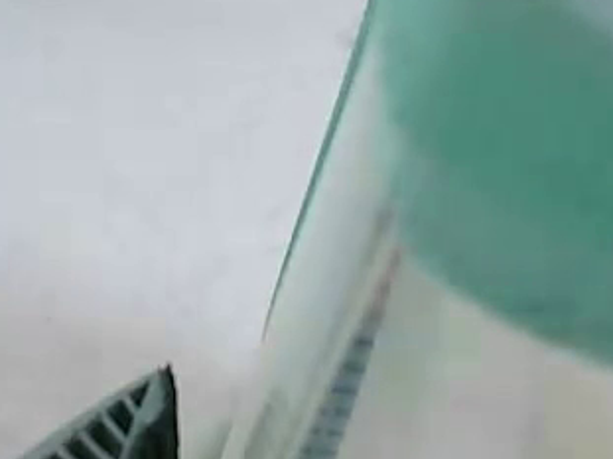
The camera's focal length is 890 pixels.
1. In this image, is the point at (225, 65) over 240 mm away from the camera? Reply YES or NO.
YES
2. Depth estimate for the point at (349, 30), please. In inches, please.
16.0
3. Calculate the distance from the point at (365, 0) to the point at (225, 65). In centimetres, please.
8.4
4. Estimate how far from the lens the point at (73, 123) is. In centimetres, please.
34.9
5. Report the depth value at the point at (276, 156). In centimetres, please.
34.5
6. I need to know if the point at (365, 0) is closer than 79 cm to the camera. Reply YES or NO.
YES
